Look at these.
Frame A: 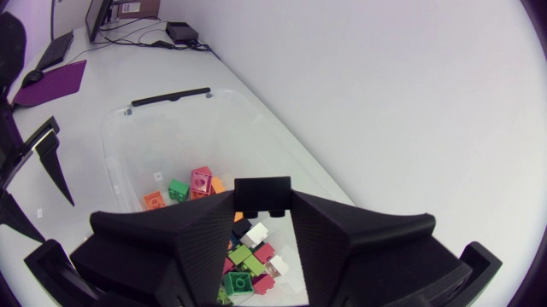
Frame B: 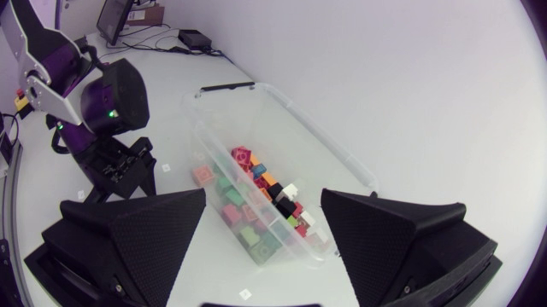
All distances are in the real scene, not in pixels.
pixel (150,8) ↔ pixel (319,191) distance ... 2292 mm
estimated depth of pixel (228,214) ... 294 mm
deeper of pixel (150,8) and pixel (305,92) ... Pixel (150,8)
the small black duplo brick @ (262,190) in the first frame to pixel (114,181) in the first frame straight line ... 122 mm
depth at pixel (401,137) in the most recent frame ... 436 mm
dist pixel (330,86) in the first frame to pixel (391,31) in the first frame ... 208 mm
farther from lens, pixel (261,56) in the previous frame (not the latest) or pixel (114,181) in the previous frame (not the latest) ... Pixel (261,56) in the previous frame (not the latest)
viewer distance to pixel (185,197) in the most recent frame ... 77 mm
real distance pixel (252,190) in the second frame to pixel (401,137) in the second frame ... 461 mm
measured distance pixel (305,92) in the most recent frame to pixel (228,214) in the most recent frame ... 489 mm
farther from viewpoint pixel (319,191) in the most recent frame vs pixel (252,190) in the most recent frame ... Pixel (319,191) in the most recent frame
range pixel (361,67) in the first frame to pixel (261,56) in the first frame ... 338 mm
